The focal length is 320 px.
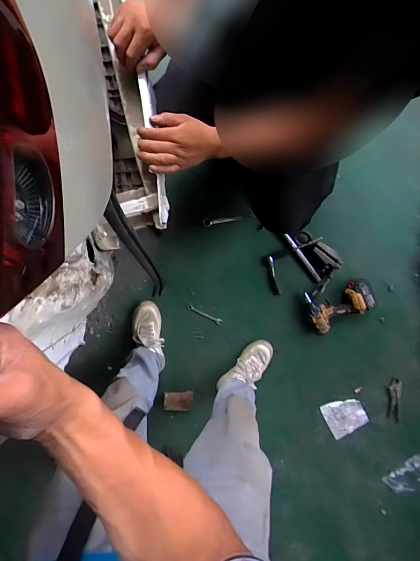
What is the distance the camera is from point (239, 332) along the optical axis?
1185mm

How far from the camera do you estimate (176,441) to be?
1194mm

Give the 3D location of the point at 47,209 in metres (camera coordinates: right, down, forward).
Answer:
(-0.145, -0.063, 0.283)

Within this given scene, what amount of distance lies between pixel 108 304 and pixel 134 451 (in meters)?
0.932

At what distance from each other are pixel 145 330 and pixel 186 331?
0.168 m

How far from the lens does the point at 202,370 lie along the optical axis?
120.4cm

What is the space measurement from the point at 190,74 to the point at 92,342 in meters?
0.910

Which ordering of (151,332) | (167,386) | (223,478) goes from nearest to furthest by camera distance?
(223,478)
(151,332)
(167,386)

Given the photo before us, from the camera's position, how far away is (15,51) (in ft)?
0.795

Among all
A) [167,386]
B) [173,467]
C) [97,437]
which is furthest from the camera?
[167,386]

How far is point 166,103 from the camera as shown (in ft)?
2.713

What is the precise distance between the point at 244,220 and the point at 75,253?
781 millimetres

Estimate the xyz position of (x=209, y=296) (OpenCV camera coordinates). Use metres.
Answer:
(-0.003, 0.058, 1.178)

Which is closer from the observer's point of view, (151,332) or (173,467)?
(173,467)

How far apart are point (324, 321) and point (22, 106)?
110.7 centimetres

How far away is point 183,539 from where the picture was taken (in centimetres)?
29.3

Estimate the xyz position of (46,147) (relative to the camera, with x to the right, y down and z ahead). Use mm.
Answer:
(-143, -116, 278)

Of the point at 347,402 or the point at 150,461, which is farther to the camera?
the point at 347,402

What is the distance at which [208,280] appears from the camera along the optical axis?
1.170 meters

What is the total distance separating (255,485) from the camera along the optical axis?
0.562m

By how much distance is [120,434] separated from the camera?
29.0 cm

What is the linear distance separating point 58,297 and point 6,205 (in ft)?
0.810

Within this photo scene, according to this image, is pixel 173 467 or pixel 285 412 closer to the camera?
pixel 173 467
